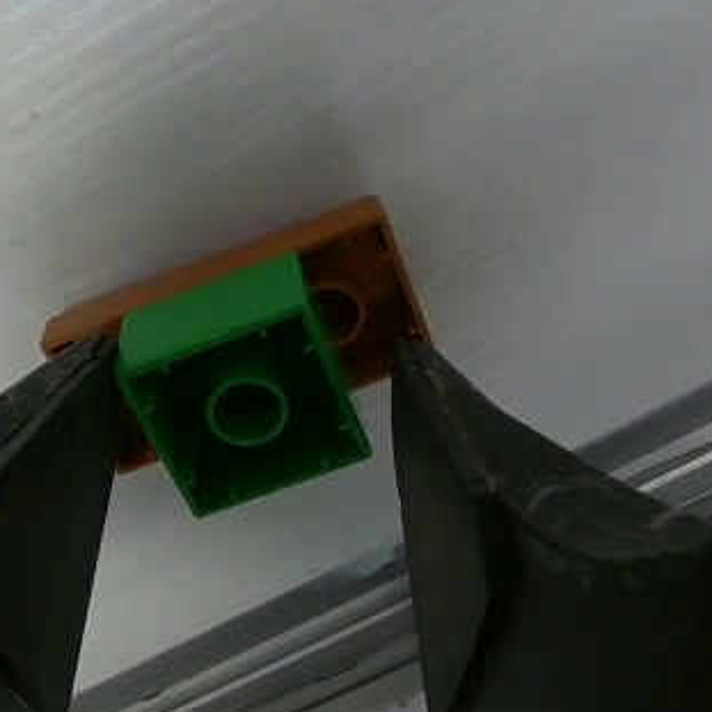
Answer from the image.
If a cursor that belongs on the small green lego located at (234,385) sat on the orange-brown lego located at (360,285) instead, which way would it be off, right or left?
right
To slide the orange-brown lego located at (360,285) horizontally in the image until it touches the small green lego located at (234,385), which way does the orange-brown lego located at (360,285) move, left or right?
left
